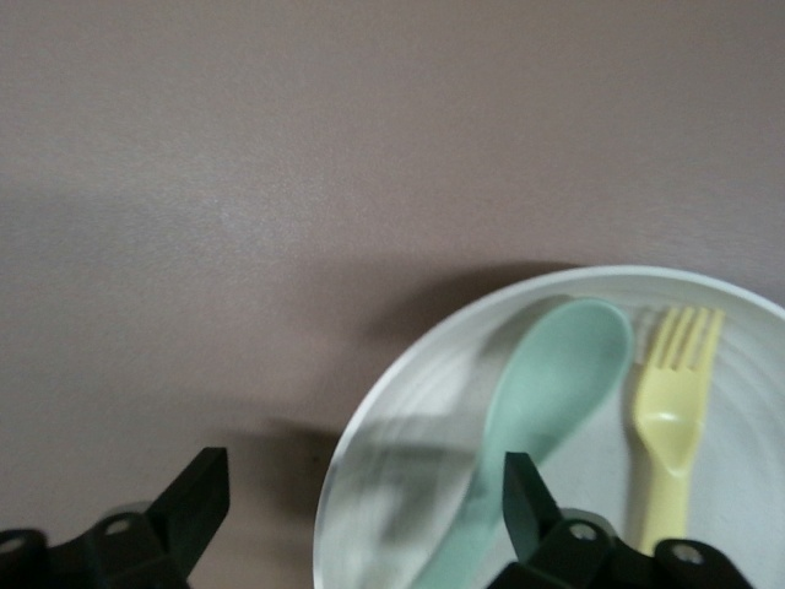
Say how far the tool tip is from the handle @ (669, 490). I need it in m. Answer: 0.11
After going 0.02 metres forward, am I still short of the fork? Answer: no
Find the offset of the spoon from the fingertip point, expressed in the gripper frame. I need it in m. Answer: 0.07 right, then 0.04 up, then 0.00 forward
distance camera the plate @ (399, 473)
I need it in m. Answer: 0.18
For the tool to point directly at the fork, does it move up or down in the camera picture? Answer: up
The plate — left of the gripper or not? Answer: no
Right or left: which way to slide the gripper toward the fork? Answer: right
